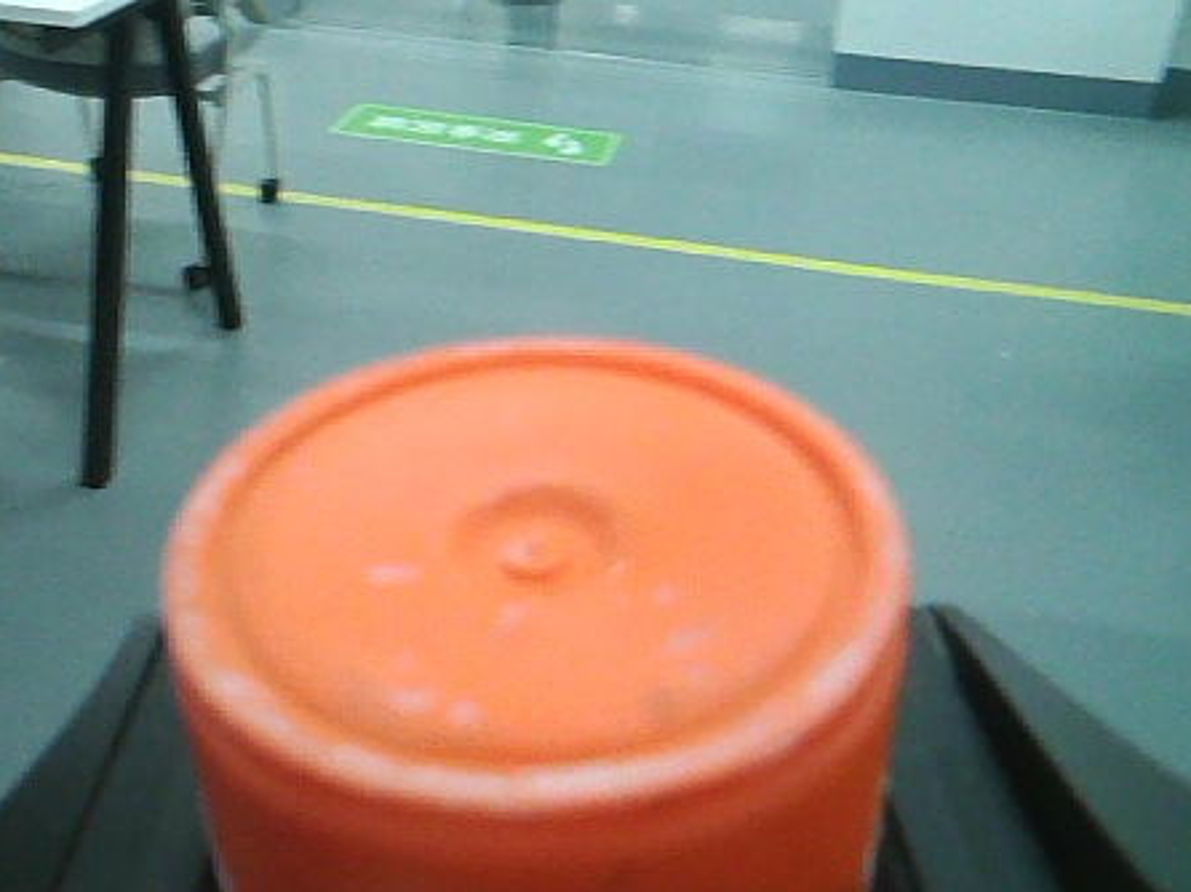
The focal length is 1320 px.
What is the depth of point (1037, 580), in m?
1.893
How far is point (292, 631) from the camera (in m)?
0.074
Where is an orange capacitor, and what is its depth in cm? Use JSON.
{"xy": [535, 615], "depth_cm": 7.5}
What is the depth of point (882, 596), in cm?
7.6
